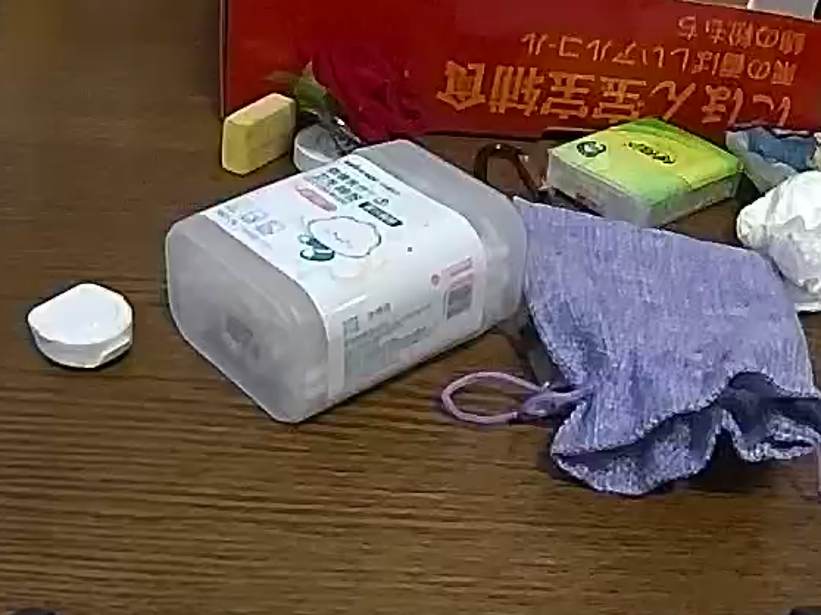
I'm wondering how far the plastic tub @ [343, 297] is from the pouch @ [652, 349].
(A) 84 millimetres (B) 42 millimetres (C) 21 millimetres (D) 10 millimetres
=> (A) 84 millimetres
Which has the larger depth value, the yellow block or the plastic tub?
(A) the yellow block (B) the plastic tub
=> (A) the yellow block
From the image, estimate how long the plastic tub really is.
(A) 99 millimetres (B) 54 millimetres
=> (A) 99 millimetres
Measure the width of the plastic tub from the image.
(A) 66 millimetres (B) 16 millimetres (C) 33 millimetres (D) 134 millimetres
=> (A) 66 millimetres
